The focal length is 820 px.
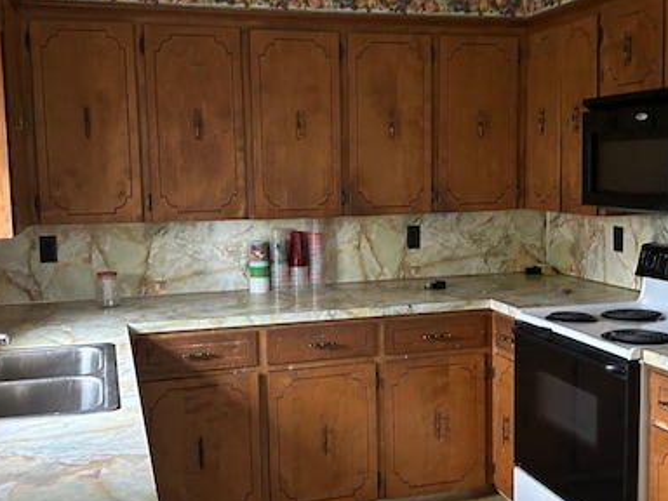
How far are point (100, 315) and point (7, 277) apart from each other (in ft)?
1.83

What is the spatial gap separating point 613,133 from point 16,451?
7.86 feet

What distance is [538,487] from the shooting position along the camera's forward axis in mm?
3098

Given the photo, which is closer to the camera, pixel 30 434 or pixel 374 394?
pixel 30 434

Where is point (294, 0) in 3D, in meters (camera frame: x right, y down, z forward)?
(-0.17, -1.10, 3.66)

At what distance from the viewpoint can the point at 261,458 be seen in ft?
11.0

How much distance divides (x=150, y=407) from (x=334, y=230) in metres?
1.28

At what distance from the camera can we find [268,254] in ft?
12.6

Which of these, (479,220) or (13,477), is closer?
(13,477)

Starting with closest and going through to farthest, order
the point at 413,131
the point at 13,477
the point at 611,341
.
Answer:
the point at 13,477 < the point at 611,341 < the point at 413,131

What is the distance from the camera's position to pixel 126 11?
11.3 feet

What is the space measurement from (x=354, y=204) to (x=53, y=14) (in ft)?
4.86

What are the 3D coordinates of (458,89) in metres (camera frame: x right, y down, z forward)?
(0.58, -0.75, 3.86)

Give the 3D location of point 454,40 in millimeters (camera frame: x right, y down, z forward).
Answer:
(565, -978, 3848)

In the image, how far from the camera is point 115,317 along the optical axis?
330 centimetres

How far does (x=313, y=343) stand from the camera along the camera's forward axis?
336cm

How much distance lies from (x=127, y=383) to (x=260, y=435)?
113cm

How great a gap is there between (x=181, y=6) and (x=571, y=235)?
7.02 feet

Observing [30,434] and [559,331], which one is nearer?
[30,434]

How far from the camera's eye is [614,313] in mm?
3106

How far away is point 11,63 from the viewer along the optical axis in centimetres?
299

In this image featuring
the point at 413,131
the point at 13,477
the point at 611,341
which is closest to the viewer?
the point at 13,477

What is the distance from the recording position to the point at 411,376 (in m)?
3.49
